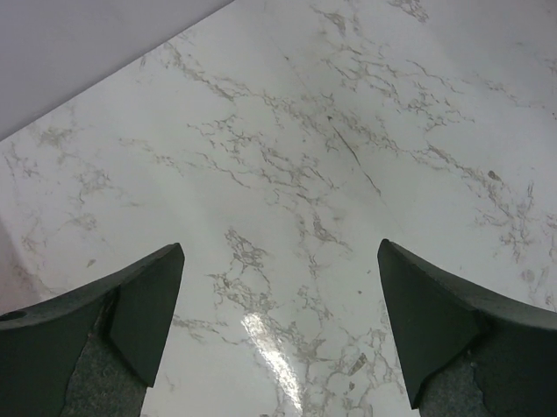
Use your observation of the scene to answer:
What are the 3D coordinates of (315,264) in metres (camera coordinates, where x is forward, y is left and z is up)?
(0.352, -0.038, -0.057)

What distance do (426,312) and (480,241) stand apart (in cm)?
29.6

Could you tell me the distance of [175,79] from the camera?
1.248 ft

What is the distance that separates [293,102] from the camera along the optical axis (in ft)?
1.218

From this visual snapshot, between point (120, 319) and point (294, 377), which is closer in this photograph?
point (120, 319)

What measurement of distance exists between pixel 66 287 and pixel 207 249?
6.12 inches

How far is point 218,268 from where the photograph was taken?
1.170 ft

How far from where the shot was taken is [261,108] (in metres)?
0.372

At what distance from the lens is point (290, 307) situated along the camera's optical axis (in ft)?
1.144

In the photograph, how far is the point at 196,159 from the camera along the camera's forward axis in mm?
370

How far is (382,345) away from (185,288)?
8.17 inches

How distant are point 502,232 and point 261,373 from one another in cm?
28.4

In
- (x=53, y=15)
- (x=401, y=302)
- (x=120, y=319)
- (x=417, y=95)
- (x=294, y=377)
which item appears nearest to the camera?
(x=120, y=319)

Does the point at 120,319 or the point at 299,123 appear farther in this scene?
the point at 299,123

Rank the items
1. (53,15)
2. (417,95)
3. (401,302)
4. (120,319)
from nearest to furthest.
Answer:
(120,319)
(401,302)
(53,15)
(417,95)

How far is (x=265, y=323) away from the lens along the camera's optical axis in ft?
1.143

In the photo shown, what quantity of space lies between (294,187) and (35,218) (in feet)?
0.922

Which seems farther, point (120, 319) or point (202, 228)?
point (202, 228)

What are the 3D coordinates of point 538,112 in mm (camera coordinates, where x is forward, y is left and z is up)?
(358, -276, 102)

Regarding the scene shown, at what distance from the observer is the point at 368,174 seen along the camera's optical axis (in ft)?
1.179

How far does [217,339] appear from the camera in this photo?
1.145 ft

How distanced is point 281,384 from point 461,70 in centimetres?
38.1

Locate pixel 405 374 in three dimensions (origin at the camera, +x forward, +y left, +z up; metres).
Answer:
(0.119, -0.045, -0.058)
